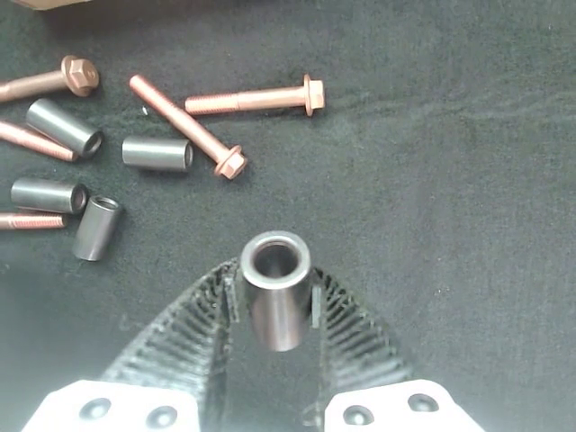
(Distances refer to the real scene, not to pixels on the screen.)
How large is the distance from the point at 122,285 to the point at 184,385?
195mm

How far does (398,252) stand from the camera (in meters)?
0.242

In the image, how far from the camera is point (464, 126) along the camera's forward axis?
0.227 m

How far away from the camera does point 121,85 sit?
23.6 cm

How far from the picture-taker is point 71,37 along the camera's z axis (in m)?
0.234

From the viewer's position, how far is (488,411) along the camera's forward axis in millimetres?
257

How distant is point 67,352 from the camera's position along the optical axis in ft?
0.892

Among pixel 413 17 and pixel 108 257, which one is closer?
pixel 413 17

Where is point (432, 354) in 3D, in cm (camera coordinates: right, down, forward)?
(9.1, 8.9, 25.3)

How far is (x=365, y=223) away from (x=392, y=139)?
51 millimetres

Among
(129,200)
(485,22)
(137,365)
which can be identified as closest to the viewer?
(137,365)

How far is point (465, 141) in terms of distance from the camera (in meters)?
0.229

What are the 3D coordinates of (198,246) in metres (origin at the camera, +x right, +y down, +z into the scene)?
(-0.053, 0.022, 0.251)

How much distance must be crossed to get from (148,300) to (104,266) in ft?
0.112

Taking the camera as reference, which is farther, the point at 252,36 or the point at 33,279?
the point at 33,279

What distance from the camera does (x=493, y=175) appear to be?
230 mm

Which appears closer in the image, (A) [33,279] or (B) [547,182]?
(B) [547,182]

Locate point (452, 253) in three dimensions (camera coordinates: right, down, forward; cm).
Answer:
(9.8, 2.5, 24.1)

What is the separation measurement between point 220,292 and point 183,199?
0.145 m

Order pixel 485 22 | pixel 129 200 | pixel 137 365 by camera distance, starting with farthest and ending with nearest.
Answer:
pixel 129 200 → pixel 485 22 → pixel 137 365

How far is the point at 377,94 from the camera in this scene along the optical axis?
22.6 centimetres

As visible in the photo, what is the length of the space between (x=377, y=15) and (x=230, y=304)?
178 mm

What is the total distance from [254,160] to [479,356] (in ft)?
0.596
